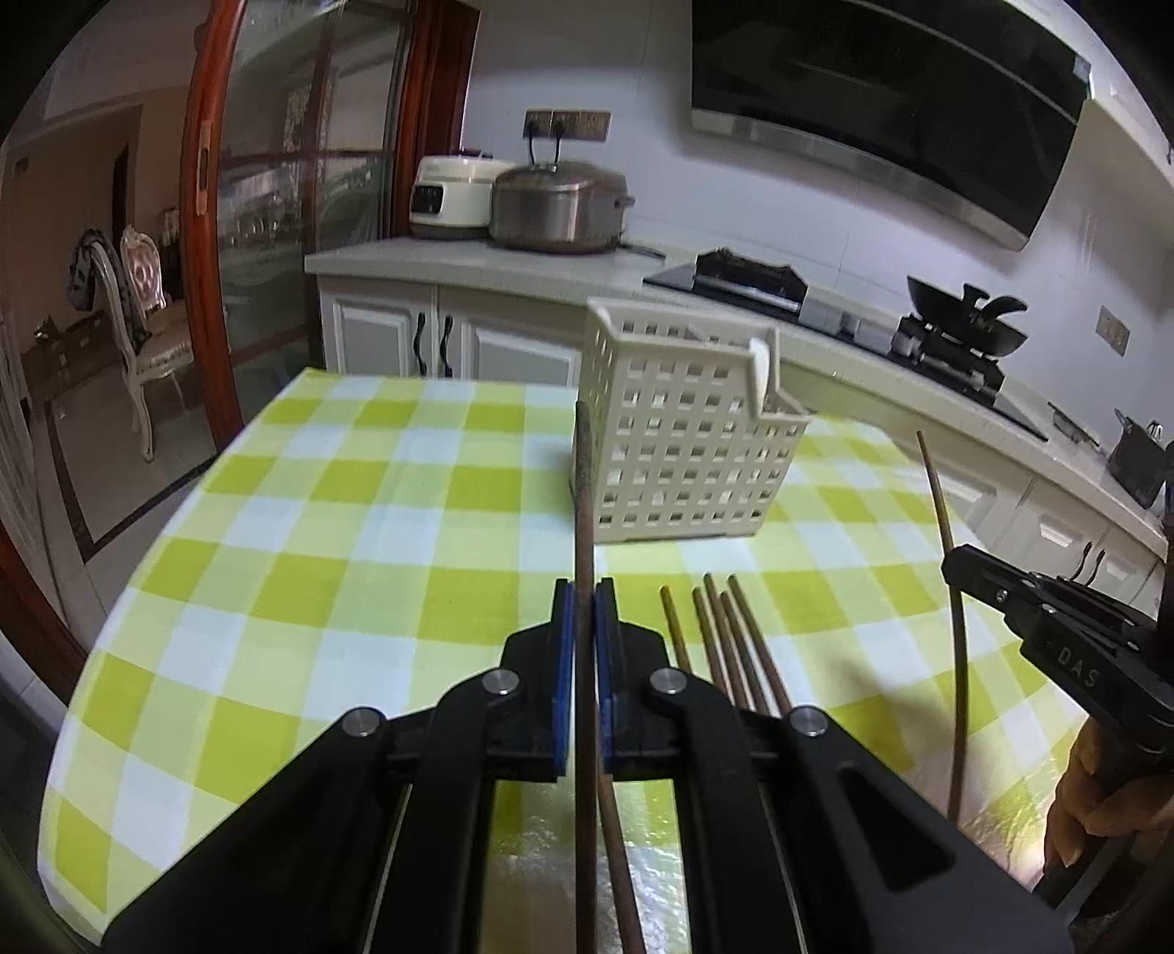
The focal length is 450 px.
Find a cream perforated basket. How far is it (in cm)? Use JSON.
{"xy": [683, 448], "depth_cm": 27.5}
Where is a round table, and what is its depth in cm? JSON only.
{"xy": [331, 529], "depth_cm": 28.6}
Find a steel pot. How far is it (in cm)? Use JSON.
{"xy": [558, 210], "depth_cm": 79.7}
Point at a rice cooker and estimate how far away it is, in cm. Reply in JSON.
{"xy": [452, 191], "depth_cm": 88.7}
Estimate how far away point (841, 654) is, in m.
0.252
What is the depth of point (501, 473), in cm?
36.8
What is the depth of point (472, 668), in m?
0.222
